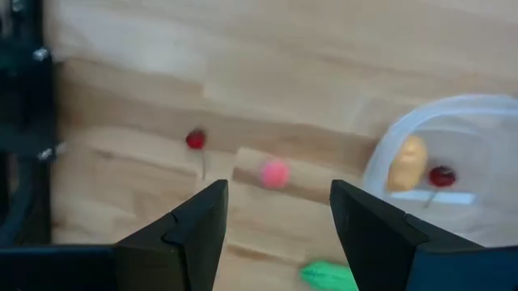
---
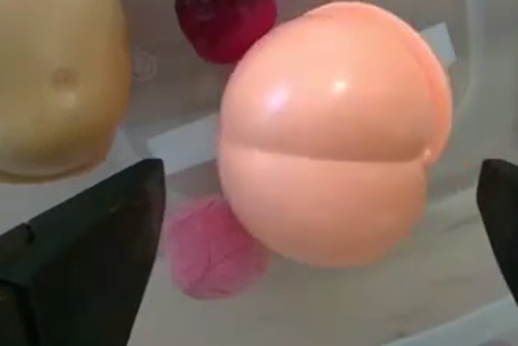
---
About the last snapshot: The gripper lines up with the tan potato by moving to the left.
